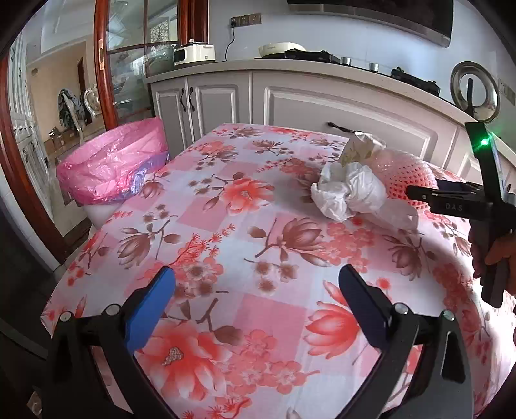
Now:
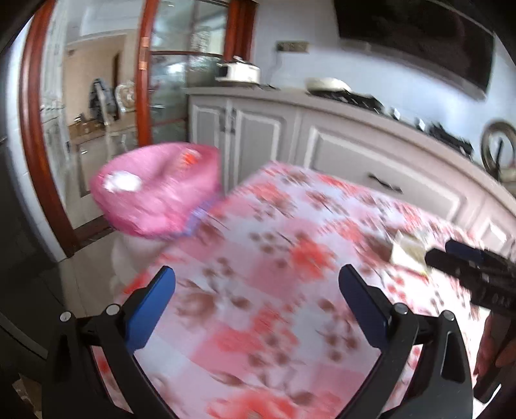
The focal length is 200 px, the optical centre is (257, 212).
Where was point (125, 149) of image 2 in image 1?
hidden
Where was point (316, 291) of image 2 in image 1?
[245, 220]
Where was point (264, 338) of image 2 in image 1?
[188, 268]
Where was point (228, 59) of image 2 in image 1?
[184, 43]
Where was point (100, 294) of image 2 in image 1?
hidden
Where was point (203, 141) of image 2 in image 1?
[168, 123]
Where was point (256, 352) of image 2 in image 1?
[179, 281]
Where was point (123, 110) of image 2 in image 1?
[93, 113]
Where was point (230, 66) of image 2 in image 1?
[185, 49]
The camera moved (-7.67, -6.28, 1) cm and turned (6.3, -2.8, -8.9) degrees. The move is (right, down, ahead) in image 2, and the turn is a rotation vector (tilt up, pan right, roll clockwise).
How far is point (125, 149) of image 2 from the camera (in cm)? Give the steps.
Same point in image 1: hidden, so can't triangulate
Depth by eye ≈ 228.8 cm
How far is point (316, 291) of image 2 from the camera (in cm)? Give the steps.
Same point in image 1: (245, 220)
Lens distortion: too large to triangulate
Depth by eye ≈ 22.4 cm
